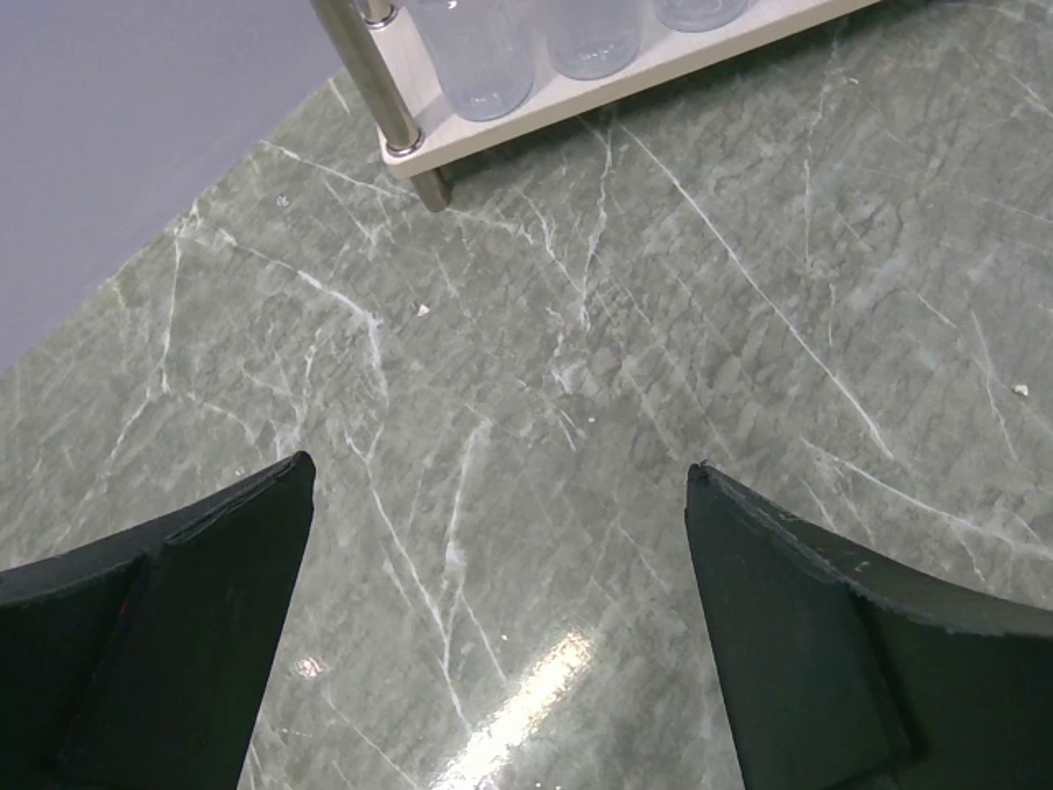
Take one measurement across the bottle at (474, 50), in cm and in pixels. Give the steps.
Physical size ≈ 6.6 cm
Endpoints: (435, 66), (522, 31)
Apparent size = √((522 - 435)² + (66 - 31)²) = 94 px
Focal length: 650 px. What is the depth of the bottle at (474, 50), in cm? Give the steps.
Depth = focal length × physical size / apparent size = 650 × 6.6 / 94 = 45.6 cm
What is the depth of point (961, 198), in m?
0.42
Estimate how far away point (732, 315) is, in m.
0.42
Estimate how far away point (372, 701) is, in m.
0.38
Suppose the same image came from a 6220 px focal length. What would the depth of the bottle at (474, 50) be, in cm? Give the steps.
Depth = focal length × physical size / apparent size = 6220 × 6.6 / 94 = 436.7 cm
